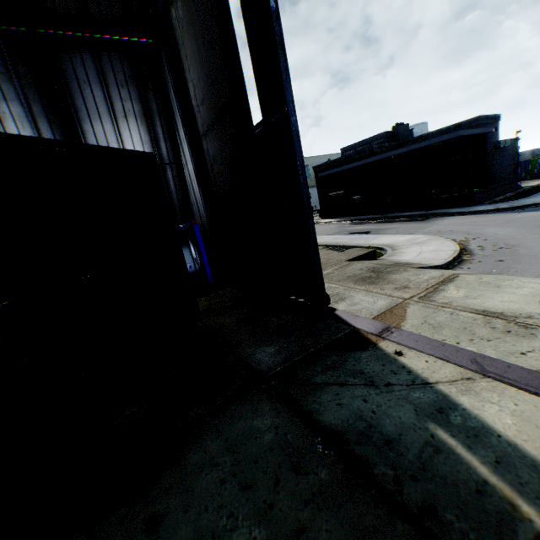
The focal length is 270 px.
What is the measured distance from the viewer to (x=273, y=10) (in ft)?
18.6

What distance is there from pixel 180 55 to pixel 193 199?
19.1ft

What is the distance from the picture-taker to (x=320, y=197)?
37031mm

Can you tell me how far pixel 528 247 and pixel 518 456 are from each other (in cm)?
1148

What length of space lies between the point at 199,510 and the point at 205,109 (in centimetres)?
1071

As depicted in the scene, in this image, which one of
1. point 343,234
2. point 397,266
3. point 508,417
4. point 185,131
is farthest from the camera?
point 343,234

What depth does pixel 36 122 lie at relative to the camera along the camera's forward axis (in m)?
10.8

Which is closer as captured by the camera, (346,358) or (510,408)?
(510,408)

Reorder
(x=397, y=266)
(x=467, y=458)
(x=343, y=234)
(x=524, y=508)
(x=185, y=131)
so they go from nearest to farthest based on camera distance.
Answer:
(x=524, y=508) → (x=467, y=458) → (x=397, y=266) → (x=185, y=131) → (x=343, y=234)

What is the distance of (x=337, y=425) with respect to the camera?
3703mm

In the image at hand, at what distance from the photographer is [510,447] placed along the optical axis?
297 cm

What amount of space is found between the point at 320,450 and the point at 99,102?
14.8 metres

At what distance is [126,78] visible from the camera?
1181 cm

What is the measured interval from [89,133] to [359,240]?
619 inches

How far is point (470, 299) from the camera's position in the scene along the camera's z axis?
630 centimetres

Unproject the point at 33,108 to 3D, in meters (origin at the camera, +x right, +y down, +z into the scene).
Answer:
(-9.29, -6.34, 10.60)

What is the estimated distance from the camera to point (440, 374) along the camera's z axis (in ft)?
13.9

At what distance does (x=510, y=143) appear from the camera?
2664 cm

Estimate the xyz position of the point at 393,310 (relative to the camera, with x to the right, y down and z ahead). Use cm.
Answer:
(300, 99, 655)

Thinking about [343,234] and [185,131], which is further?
[343,234]

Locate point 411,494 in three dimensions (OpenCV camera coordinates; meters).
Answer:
(1.43, 2.27, 2.73)

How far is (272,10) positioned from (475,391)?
7887 millimetres

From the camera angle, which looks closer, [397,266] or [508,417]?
[508,417]
